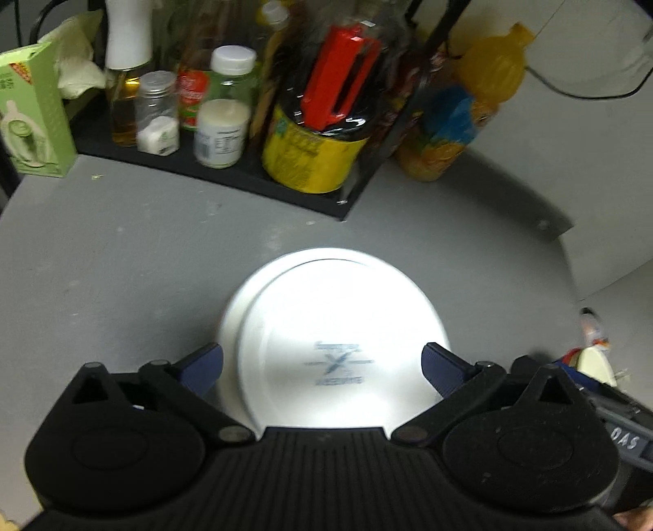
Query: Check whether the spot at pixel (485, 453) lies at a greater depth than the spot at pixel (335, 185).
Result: no
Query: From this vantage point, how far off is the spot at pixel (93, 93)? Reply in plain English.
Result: Roughly 25.5 centimeters from the viewpoint.
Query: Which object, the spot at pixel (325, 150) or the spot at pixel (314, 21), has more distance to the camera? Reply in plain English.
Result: Farther: the spot at pixel (325, 150)
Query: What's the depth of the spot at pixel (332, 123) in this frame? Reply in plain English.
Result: 24.4 centimeters, roughly.
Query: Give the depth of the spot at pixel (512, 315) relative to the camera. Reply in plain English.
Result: Somewhere near 38.5 centimeters.
